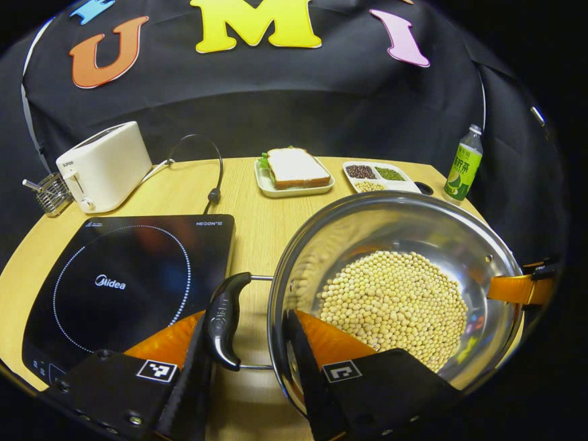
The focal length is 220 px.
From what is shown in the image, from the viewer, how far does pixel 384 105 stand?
50.5 centimetres

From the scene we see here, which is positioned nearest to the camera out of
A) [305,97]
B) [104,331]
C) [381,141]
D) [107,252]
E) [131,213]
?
[104,331]

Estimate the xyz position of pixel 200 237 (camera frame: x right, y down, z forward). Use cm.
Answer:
(-10.3, 2.2, 22.0)

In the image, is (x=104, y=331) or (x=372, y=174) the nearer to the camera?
(x=104, y=331)

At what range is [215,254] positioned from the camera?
204 millimetres

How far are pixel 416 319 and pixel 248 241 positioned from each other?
0.23m

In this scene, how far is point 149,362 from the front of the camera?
0.06 m

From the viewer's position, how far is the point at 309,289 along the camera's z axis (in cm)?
17.5

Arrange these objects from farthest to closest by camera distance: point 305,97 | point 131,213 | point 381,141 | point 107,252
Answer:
point 381,141
point 305,97
point 131,213
point 107,252

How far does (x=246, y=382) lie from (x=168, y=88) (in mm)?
682

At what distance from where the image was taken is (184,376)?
2.29 inches

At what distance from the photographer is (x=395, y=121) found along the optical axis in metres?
0.54

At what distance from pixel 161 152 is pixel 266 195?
0.40m

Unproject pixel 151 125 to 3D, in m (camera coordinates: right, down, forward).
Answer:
(-0.383, -0.309, 0.447)

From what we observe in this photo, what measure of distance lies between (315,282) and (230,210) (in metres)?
0.21

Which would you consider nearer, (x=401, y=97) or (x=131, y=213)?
(x=131, y=213)

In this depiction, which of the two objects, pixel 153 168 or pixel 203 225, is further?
pixel 153 168

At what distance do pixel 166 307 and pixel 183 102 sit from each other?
1.813ft

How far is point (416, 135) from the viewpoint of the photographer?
548 mm

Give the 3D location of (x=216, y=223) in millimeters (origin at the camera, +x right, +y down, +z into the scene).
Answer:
(-91, 4, 242)

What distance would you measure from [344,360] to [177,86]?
651mm

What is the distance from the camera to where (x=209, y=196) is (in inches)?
13.05

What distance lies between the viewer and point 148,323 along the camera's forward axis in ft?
0.42
